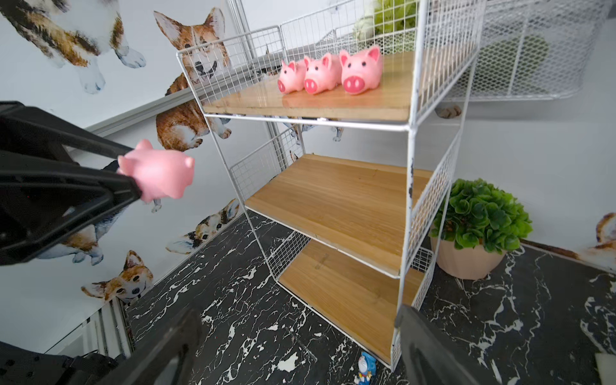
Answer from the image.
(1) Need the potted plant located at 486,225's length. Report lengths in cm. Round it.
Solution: 18
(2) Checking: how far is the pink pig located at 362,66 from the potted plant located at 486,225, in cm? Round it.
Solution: 33
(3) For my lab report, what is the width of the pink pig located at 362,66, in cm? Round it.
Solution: 3
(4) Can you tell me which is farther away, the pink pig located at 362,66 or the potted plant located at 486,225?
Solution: potted plant
